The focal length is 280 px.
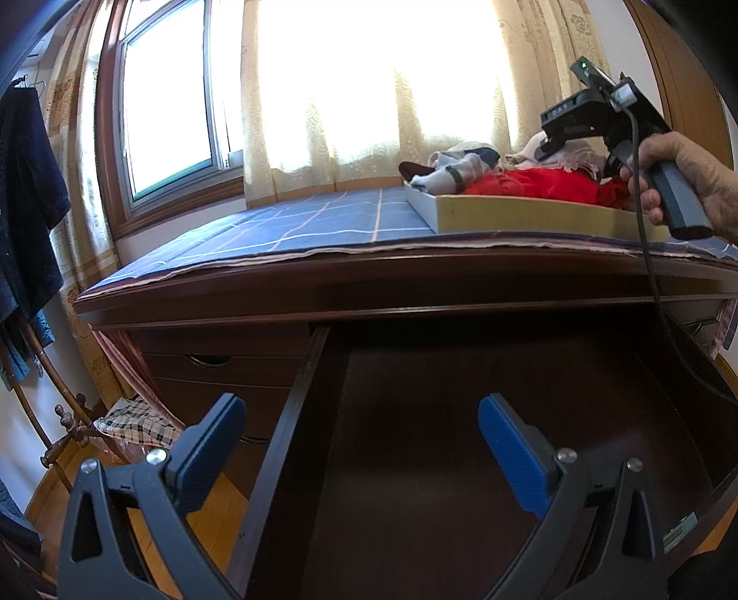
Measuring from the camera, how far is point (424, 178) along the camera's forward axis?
22.4cm

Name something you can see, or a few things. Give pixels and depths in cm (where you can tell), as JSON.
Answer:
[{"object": "dark drawer", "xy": [415, 462], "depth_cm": 19.9}, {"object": "blue checked cloth", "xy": [300, 226]}, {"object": "shallow tray", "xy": [531, 215], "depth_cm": 18.3}]

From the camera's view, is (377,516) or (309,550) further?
(377,516)

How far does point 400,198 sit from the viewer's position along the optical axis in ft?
1.465

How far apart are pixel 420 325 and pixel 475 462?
0.207 meters

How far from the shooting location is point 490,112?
52.9 centimetres

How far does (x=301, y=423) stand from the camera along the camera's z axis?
0.164 meters

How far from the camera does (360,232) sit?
235 mm

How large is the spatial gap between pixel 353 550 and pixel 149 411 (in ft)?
3.455

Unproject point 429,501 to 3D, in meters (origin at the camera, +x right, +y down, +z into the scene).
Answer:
(0.049, 0.133, 0.167)

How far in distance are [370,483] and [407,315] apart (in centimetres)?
13.5

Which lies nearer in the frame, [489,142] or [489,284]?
[489,284]

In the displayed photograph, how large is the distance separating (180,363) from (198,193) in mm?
713

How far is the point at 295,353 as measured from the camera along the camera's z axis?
29.0 cm

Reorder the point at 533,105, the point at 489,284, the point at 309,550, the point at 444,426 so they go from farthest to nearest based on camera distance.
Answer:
the point at 533,105, the point at 444,426, the point at 489,284, the point at 309,550

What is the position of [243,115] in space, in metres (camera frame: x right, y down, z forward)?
(-0.325, -0.555, 0.588)

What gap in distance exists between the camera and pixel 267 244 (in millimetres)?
248

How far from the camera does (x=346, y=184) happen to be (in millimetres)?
704
